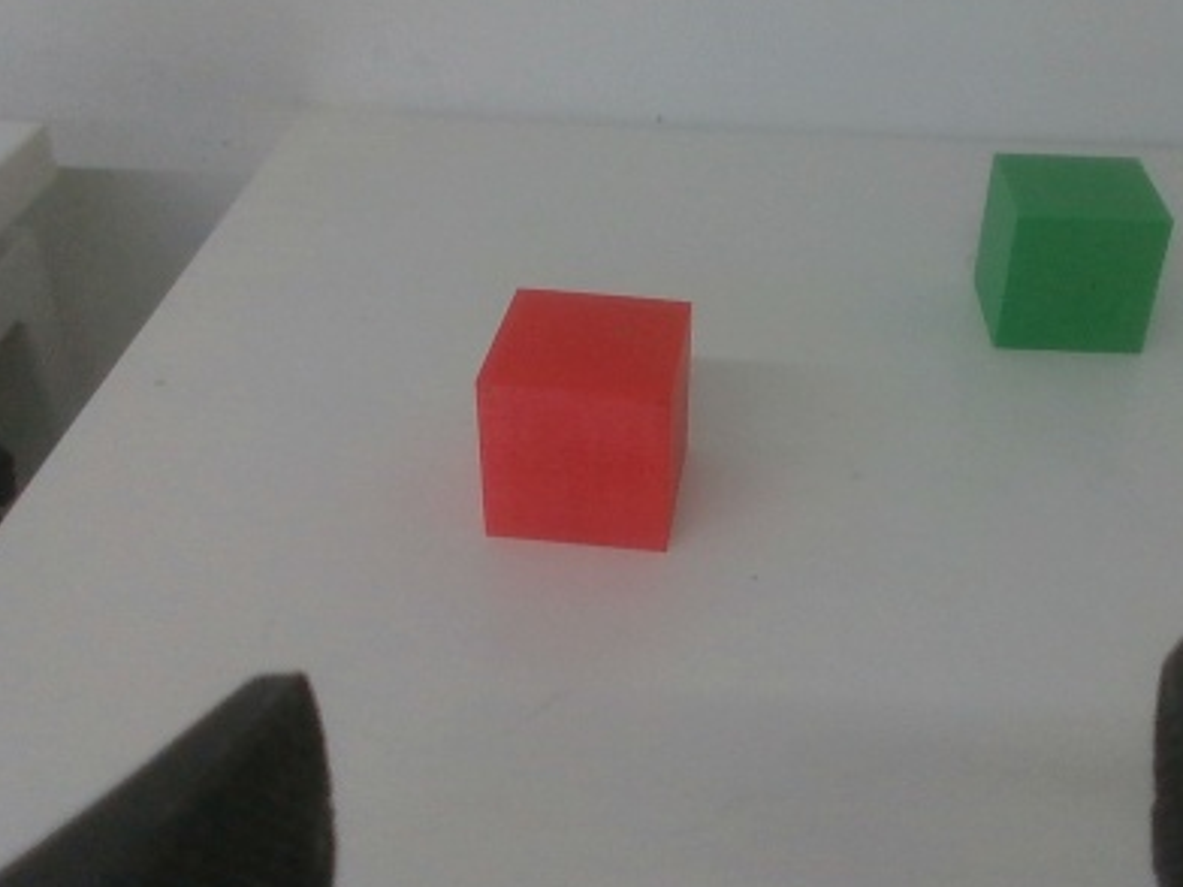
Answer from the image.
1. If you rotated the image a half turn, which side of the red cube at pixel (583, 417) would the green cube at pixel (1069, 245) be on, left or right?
Left
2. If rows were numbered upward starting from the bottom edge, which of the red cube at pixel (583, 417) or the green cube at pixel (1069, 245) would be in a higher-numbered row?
The green cube
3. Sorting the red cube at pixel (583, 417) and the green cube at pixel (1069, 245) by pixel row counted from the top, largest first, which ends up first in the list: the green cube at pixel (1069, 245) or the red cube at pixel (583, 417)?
The red cube
